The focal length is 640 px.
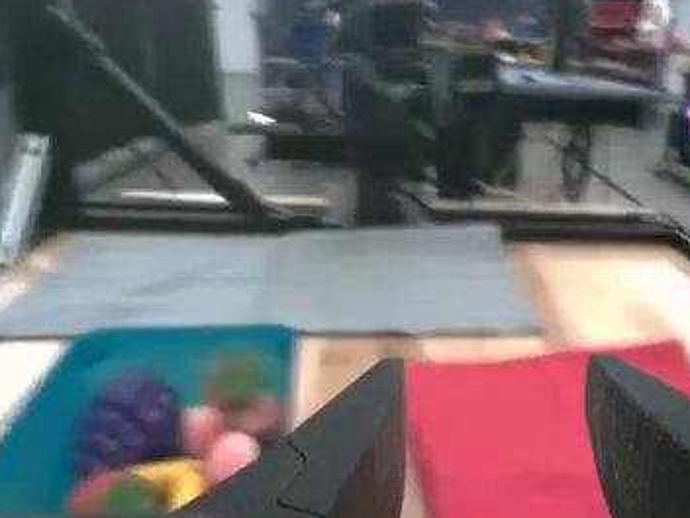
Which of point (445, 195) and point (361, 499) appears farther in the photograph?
point (445, 195)

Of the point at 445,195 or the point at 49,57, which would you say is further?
the point at 445,195

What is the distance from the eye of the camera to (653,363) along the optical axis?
1.468 feet

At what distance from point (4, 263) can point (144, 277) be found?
0.478ft

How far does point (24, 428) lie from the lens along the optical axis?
1.012 feet

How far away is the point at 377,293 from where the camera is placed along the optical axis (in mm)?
596

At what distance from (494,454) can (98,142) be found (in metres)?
0.58

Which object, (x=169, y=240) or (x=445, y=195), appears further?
(x=445, y=195)

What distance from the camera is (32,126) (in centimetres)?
73.8

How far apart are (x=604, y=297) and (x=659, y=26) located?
470.6cm

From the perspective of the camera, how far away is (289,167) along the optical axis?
1116 millimetres

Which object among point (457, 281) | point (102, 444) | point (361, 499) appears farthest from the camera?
point (457, 281)

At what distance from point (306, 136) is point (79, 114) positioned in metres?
0.42

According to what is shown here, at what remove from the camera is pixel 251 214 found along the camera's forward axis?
0.77 meters

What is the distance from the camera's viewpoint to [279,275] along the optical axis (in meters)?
0.63

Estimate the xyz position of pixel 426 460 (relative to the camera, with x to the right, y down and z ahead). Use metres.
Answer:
(0.048, 0.116, 0.365)

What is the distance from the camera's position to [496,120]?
1.17 metres

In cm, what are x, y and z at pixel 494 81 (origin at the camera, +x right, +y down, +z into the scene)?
(14.2, -16.7, 59.3)

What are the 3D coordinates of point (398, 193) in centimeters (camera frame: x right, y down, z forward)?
(6.4, -7.6, 74.2)

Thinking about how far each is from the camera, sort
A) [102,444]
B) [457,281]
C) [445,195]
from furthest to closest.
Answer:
[445,195] → [457,281] → [102,444]

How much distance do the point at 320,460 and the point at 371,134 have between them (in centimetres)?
67.4

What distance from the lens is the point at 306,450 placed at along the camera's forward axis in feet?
0.24

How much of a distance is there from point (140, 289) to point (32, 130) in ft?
0.85
